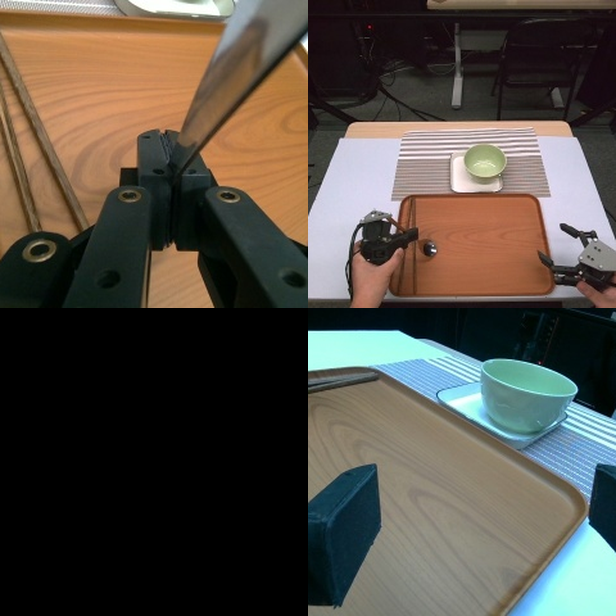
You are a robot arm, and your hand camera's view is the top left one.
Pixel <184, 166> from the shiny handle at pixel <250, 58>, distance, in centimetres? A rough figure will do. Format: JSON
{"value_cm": 4}
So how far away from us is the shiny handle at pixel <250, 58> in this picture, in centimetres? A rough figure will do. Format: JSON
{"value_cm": 5}
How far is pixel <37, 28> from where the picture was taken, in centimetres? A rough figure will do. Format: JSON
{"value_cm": 20}
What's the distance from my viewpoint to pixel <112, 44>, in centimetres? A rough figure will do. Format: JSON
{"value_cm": 22}
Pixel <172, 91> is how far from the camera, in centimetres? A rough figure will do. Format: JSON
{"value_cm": 23}
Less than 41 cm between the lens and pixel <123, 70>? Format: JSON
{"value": true}
